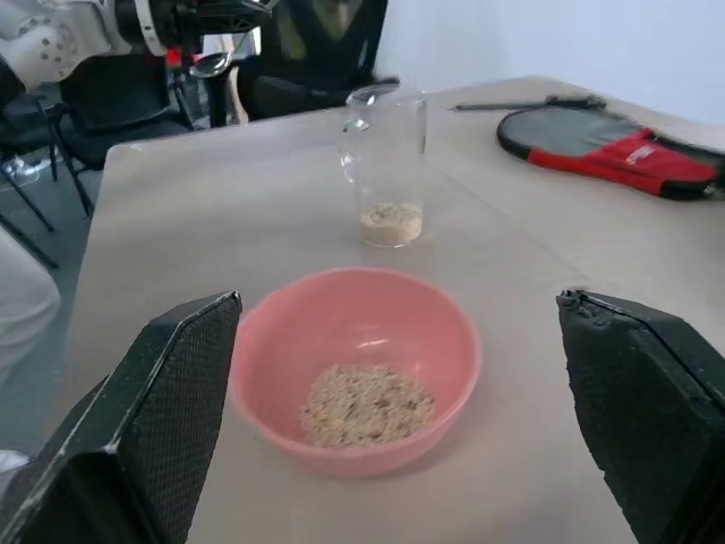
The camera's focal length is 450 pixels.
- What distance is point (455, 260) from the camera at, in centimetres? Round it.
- Roughly 38 centimetres from the viewpoint.
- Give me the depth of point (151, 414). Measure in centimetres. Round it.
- Estimated at 6 centimetres.
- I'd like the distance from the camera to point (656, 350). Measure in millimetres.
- 68 millimetres from the camera.
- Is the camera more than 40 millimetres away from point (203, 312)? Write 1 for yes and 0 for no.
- 1
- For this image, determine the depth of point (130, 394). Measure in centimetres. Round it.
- Close to 6 centimetres.
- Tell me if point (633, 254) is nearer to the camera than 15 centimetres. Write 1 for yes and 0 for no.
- 0
